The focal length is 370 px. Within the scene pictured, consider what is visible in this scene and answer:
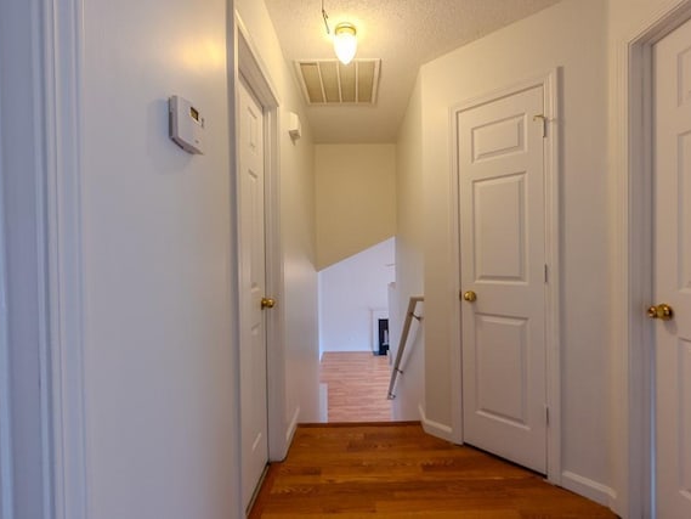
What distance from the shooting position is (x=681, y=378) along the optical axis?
1352 mm

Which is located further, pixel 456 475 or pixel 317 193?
pixel 317 193

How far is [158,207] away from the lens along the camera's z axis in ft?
2.78

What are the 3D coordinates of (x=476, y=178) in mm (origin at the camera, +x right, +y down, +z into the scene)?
(766, -473, 2118)

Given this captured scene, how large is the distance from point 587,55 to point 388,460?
230 centimetres

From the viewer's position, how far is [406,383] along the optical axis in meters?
3.40

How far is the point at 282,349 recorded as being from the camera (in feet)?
6.92

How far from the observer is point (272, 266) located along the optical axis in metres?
2.09

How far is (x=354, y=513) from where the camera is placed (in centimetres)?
165

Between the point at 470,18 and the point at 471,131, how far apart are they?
57 centimetres

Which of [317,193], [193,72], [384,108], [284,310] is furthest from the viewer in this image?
[317,193]

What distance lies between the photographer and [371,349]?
26.4ft

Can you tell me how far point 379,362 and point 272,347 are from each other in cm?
553

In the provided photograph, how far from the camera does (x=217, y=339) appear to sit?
121 centimetres

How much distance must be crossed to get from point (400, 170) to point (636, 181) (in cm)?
239

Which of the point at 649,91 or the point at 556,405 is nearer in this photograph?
the point at 649,91

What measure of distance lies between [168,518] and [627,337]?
175 centimetres

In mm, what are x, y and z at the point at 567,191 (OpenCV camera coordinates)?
(1095, -335, 1775)

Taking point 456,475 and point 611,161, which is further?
point 456,475

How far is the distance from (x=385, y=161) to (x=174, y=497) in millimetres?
3635

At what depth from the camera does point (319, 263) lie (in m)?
4.01

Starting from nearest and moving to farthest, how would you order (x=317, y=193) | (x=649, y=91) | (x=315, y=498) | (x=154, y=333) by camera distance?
(x=154, y=333), (x=649, y=91), (x=315, y=498), (x=317, y=193)

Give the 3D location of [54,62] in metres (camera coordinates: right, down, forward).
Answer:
(-0.42, -0.28, 0.55)
